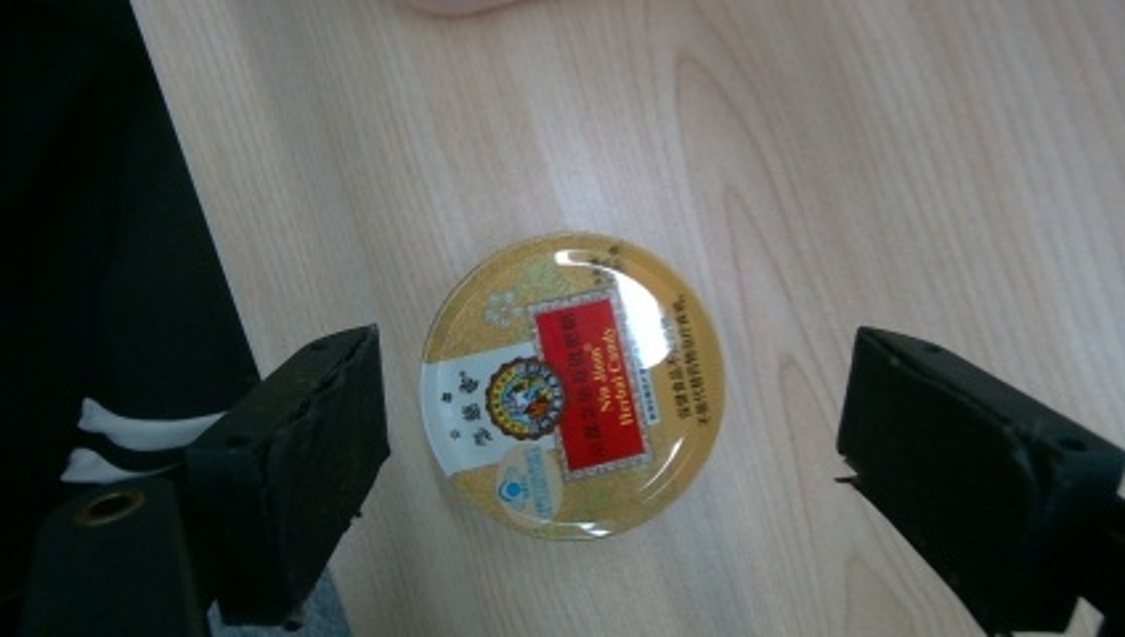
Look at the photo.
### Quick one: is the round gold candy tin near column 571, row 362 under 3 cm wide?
No.

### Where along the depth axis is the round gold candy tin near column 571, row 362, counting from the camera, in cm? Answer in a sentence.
The round gold candy tin near column 571, row 362 is at a depth of 13.2 cm.

